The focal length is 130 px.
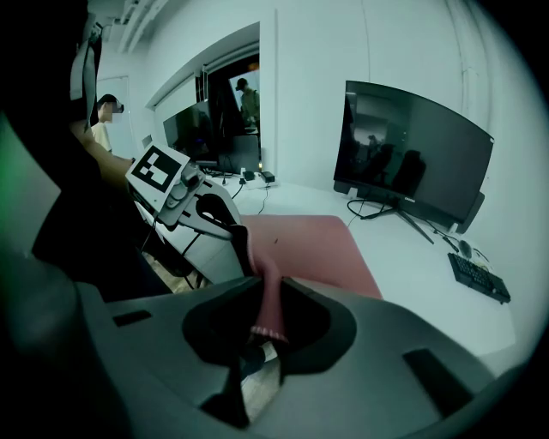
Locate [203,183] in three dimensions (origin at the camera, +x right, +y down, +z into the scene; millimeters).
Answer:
(-122, -54, 205)

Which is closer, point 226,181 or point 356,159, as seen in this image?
point 356,159

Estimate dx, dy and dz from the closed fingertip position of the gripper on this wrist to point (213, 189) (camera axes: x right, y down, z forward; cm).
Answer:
(-10.1, -9.9, 10.7)

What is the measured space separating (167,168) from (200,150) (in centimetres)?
71.1

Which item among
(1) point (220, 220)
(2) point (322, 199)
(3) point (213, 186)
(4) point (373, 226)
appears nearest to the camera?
(3) point (213, 186)

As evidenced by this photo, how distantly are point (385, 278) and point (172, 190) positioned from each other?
47.1cm

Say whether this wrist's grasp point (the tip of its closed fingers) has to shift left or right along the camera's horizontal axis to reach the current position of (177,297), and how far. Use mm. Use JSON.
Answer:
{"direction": "left", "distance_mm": 45}

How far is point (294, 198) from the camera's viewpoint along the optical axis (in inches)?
22.47

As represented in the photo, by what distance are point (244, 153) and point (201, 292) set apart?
2.645 feet

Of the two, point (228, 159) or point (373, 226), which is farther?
point (228, 159)

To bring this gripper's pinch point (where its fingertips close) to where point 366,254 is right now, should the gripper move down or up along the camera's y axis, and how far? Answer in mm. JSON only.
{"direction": "down", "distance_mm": 56}

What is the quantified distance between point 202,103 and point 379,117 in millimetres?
780

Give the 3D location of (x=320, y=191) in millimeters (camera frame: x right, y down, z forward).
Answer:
(235, -120, 636)

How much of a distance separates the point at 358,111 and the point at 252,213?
1.693ft

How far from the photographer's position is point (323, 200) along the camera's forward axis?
561mm

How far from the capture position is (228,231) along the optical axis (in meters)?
0.211

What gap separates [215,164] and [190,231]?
0.471m

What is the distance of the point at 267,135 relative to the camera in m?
0.698

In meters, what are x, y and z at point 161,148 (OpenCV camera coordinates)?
(-0.160, -0.094, 0.137)

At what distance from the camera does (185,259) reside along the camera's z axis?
0.315 metres

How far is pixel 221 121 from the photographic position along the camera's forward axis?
1125mm

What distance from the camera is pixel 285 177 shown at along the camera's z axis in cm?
80.6

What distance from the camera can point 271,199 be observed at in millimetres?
563

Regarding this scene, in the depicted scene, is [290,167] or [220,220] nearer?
[220,220]

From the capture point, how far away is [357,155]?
0.393 metres

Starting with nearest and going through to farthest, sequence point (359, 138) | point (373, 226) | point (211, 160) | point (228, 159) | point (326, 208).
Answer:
1. point (359, 138)
2. point (373, 226)
3. point (326, 208)
4. point (211, 160)
5. point (228, 159)

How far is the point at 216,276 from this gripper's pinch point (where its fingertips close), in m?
0.219
